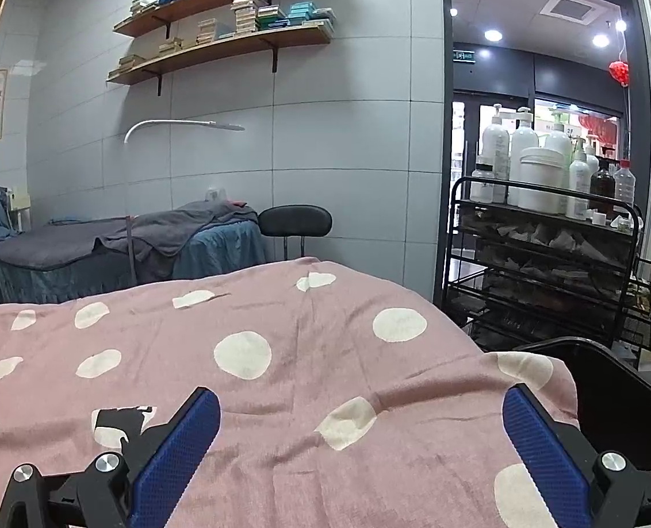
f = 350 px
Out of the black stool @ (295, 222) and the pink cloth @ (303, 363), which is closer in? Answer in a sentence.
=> Comparing the black stool @ (295, 222) with the pink cloth @ (303, 363), the nearer to the camera is the pink cloth.
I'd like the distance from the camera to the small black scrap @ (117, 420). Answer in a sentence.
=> The z-distance from the camera to the small black scrap @ (117, 420) is 240 millimetres.
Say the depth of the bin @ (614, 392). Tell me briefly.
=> The bin @ (614, 392) is at a depth of 383 millimetres.
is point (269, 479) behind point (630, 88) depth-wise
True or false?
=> false
